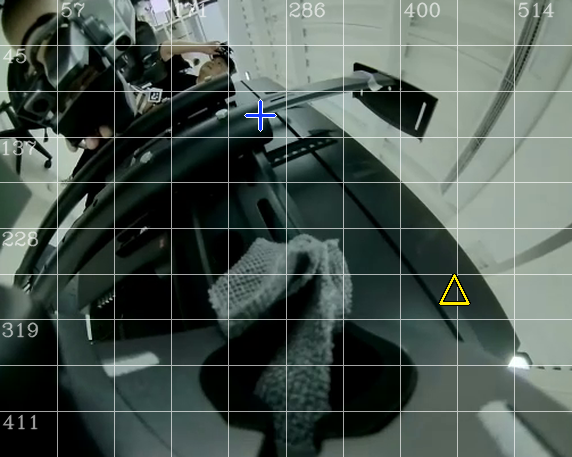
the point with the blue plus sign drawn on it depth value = 160mm.
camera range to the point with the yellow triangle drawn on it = 165mm.
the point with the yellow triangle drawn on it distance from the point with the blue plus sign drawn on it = 333mm.
